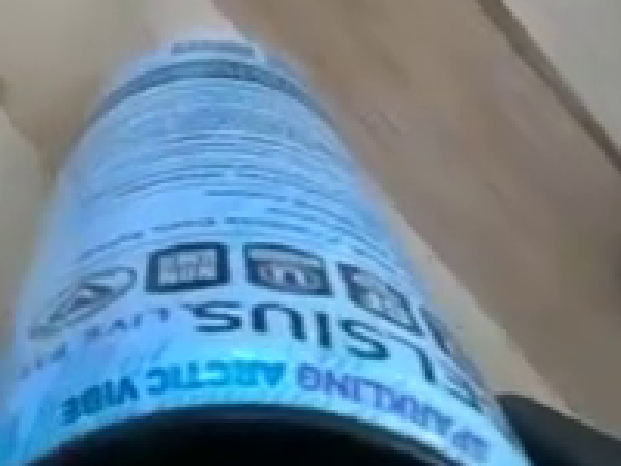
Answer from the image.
Question: What is the distance between the camera and the surface at (613, 125)?
Answer: 23.0 centimeters

Question: Estimate depth: the surface at (150, 349).
Answer: 7.7 centimeters

Question: The surface at (495, 250) and the surface at (153, 166): which one is nearer to the camera?
Answer: the surface at (153, 166)

Question: Could you estimate how far the surface at (190, 45) is from the camera?
Answer: 20.9 centimeters

